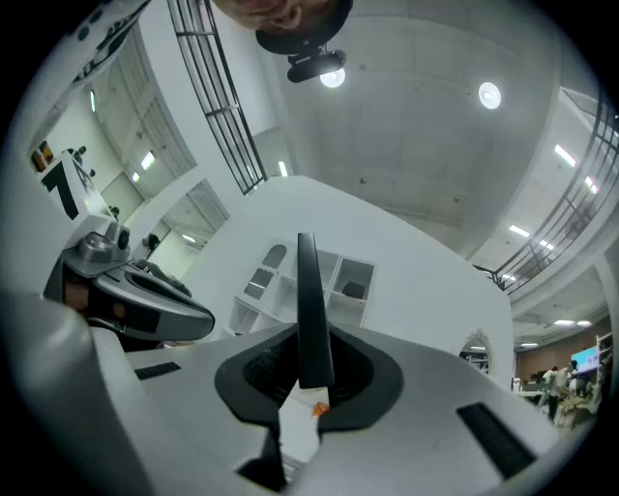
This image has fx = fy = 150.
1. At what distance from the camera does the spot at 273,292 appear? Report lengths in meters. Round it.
About 1.25 m from the camera.
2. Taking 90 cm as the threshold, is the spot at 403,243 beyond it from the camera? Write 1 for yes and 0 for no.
1
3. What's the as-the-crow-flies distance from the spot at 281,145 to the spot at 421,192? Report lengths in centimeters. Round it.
Just about 479 cm.
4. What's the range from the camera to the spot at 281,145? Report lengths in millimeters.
Somewhere near 4133 mm.
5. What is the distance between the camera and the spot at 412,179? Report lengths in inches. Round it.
The depth is 149 in.
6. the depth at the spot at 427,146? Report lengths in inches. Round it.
The camera is 113 in from the spot at 427,146.
